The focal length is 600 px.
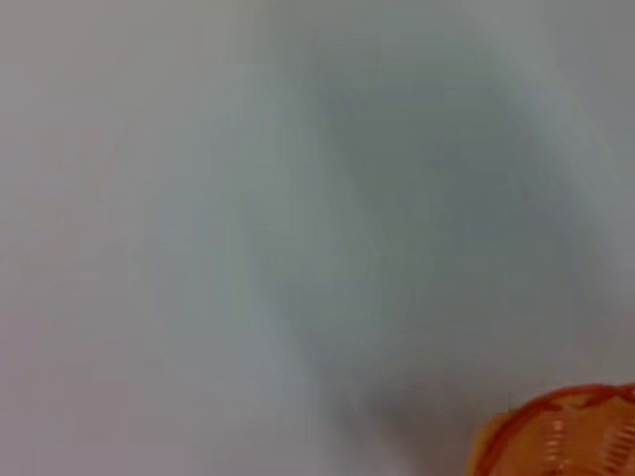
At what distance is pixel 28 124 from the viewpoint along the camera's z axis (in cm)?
24.5

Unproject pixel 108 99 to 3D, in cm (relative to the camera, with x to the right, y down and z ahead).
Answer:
(-8.5, -6.0, 25.7)

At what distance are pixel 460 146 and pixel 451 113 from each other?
18 millimetres

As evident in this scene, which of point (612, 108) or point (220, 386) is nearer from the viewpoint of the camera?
point (220, 386)

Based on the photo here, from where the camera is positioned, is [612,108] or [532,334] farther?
[612,108]

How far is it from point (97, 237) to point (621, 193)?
242 mm

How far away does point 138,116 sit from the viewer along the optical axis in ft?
0.84

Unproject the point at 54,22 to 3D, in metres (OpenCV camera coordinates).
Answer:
(-0.111, -0.095, 0.264)

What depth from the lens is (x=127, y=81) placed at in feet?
0.86

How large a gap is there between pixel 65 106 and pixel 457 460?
0.690 feet

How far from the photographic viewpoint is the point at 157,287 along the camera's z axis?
232 mm

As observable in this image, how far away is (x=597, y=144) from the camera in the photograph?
304 millimetres

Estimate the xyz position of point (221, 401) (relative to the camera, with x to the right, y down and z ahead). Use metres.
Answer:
(-0.033, 0.059, 0.224)

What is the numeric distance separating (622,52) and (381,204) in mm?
174

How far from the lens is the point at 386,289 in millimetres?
254

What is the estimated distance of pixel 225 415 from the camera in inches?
8.74

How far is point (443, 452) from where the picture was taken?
0.755ft

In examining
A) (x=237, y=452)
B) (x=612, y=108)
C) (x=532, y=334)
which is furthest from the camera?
(x=612, y=108)

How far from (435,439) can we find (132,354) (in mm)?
118

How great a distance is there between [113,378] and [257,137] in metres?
0.12

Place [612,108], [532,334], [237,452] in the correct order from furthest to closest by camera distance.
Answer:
[612,108], [532,334], [237,452]

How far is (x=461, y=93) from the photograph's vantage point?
29.7 centimetres
